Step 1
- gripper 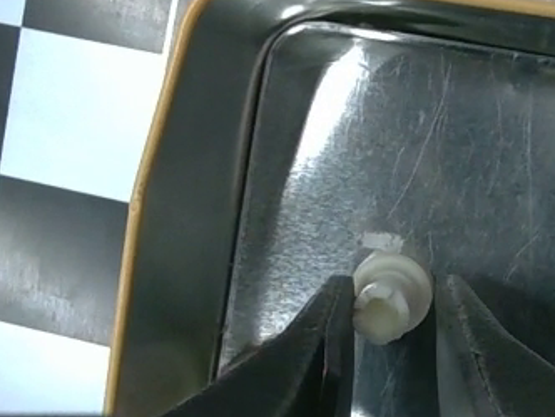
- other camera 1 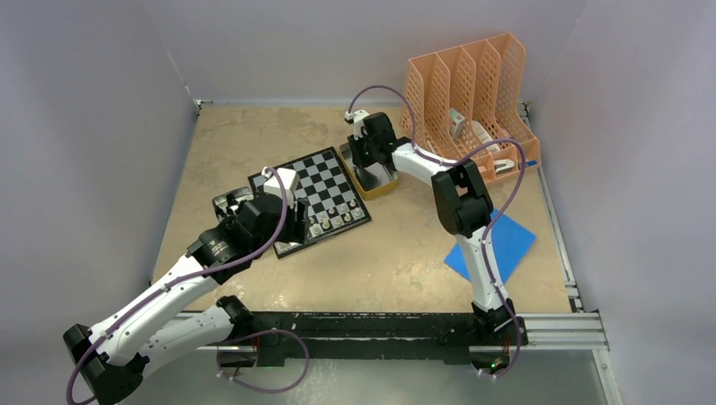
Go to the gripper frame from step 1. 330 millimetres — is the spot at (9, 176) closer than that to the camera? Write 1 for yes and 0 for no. 1
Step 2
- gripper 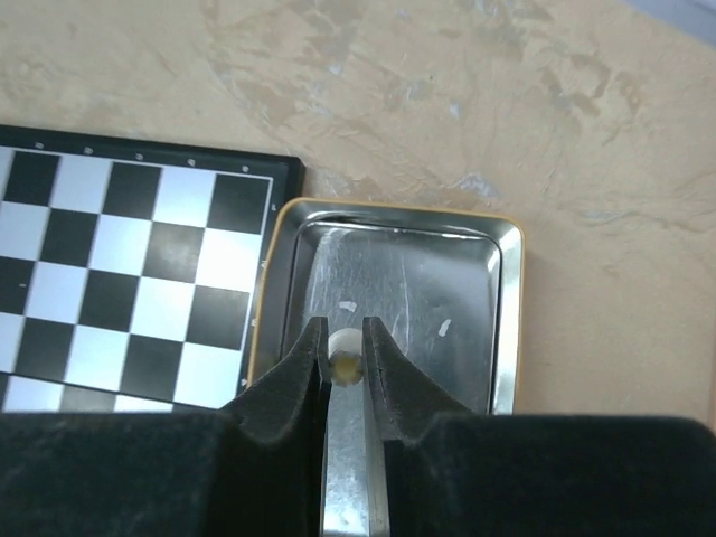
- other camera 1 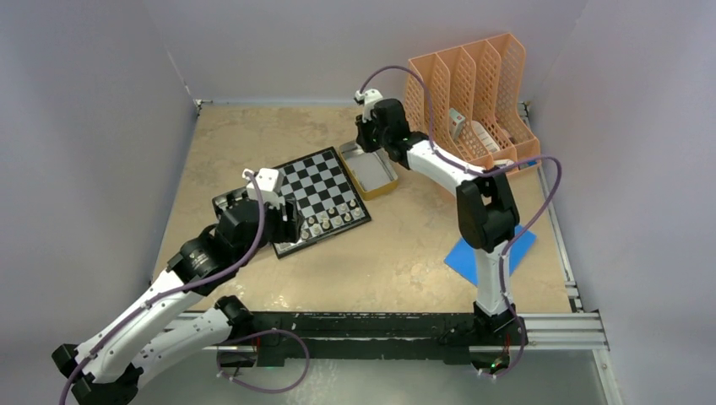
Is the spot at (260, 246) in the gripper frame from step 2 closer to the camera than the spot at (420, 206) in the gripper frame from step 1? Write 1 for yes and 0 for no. 0
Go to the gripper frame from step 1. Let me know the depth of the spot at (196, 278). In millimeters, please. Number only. 152
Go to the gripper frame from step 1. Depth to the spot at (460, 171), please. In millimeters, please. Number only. 153
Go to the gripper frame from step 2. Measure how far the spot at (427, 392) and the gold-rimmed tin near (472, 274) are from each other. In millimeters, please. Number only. 186
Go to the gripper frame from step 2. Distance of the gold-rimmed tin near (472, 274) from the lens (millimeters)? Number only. 265
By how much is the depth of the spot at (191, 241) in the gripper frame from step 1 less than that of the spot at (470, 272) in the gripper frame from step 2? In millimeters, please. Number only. 118
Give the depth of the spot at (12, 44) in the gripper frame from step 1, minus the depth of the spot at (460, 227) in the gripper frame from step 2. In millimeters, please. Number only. -94
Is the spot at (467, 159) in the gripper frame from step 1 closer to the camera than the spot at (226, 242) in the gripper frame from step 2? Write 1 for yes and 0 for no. 1
